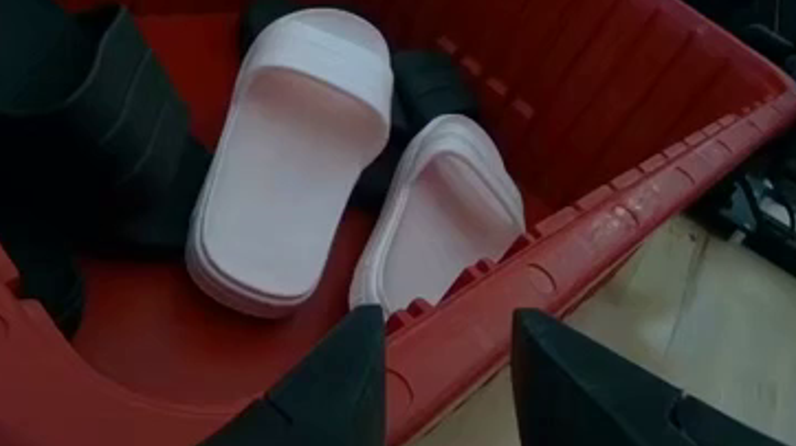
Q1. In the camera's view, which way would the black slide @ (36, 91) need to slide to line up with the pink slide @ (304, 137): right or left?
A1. Right.

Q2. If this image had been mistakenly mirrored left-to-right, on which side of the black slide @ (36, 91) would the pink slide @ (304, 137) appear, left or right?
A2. Left.

